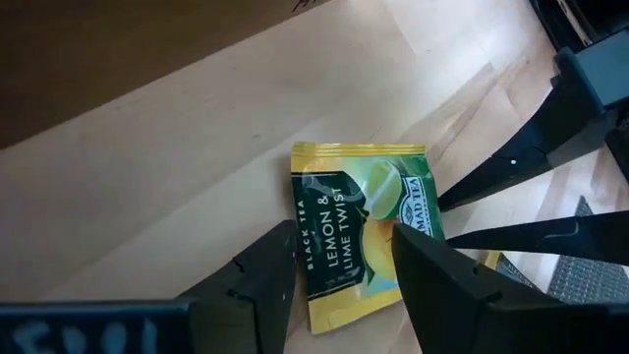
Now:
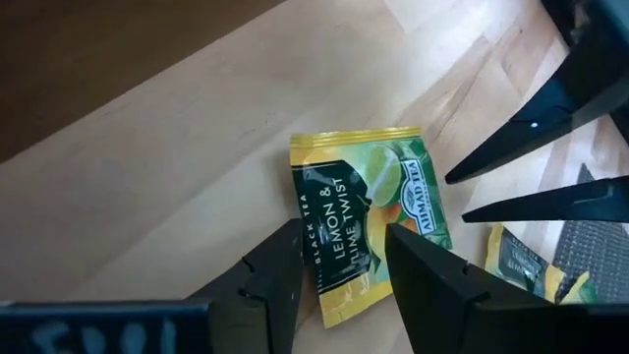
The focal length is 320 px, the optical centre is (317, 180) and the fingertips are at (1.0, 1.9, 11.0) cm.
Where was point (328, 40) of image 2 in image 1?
[342, 56]
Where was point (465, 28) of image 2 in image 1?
[472, 54]
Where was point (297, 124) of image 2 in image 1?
[304, 132]
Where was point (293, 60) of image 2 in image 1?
[306, 72]
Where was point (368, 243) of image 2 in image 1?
[363, 254]
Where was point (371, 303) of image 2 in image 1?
[363, 314]
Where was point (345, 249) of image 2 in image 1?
[339, 257]
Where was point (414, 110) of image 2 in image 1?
[418, 129]
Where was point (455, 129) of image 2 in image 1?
[458, 151]
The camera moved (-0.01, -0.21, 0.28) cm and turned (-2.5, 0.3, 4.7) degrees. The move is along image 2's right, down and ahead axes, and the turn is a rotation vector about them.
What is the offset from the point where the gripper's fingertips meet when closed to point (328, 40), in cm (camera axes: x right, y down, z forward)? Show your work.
Same point in image 1: (342, 56)
Lens distortion: small
Corrected for the turn = (342, 56) rotated by (2.5, -0.3, -4.7) degrees = (330, 38)
Parallax in x = 330 − 328 = 2 px, too small to triangulate
Estimated depth ≈ 13.3 cm
Right of the camera = (x − centre x) × depth / focal length = (328 − 317) × 13.3 / 320 = 0.5 cm
Down from the camera = (y − centre y) × depth / focal length = (40 − 180) × 13.3 / 320 = -5.8 cm
Offset = (right, down, depth) − fingertips = (0.5, -5.8, 13.3) − (1.0, 1.9, 11.0) = (-0.5, -7.7, 2.3) cm
Would the fingertips close on that exact spot? no
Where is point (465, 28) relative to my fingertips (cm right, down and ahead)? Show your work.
Same point in image 1: (472, 54)
Lens distortion: small
Corrected for the turn = (472, 54) rotated by (2.5, -0.3, -4.7) degrees = (461, 25)
Parallax in x = 461 − 465 = -4 px, too small to triangulate
Estimated depth ≈ 19.5 cm
Right of the camera ≈ 9.1 cm
Down from the camera ≈ -9.4 cm
Offset = (right, down, depth) − fingertips = (9.1, -9.4, 19.5) − (1.0, 1.9, 11.0) = (8.1, -11.3, 8.5) cm
Would the fingertips close on that exact spot? no
